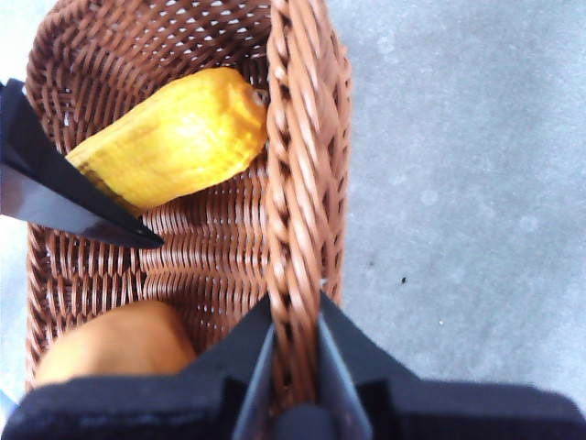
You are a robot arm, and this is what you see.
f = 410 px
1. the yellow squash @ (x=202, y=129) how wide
0.045m
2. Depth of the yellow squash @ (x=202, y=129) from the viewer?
0.154m
